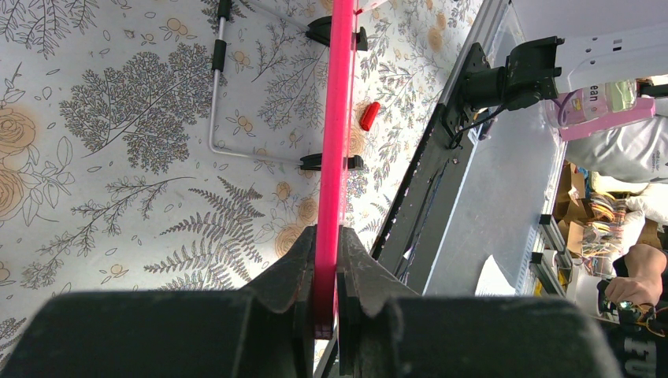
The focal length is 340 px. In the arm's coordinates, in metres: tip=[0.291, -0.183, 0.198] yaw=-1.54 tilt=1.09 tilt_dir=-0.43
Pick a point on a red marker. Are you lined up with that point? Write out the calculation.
Red marker: pixel (372, 110)
Where the gripper would land if it went straight down: (191, 220)
Offset right in the image ≈ 0.215 m
Offset up in the image ≈ 0.135 m
Image right, in the arm's axes = (cos(yaw), sin(yaw)) = (cos(-1.54), sin(-1.54)) = (0.031, -1.000)
Image up, in the arm's axes = (-sin(yaw), cos(yaw)) = (1.000, 0.031)
Move = offset right · image right + offset up · image up = 0.215 · (0.031, -1.000) + 0.135 · (1.000, 0.031) = (0.142, -0.211) m
Goal = tip + move = (0.291, -0.183) + (0.142, -0.211) = (0.433, -0.394) m
Distance to move = √(0.142² + (-0.211)²) = 0.254 m
Lined up (within 0.02 m)? 0.254 ≥ 0.02, so no
